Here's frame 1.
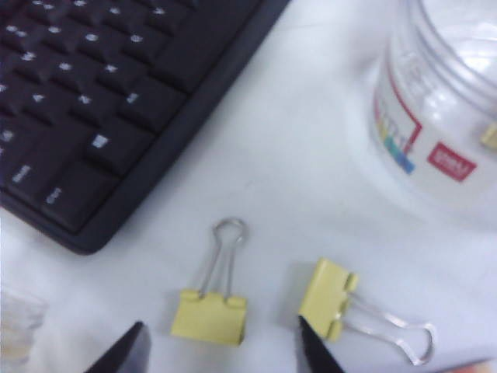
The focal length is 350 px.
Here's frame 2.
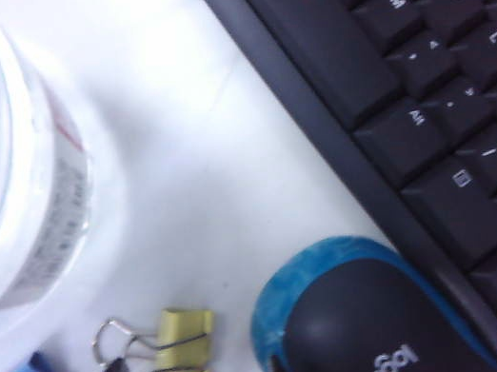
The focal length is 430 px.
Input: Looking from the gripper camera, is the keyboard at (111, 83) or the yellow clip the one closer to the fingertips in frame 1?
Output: The yellow clip
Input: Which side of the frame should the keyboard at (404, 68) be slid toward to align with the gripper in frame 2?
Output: Left
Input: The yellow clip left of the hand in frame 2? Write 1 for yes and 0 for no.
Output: 1
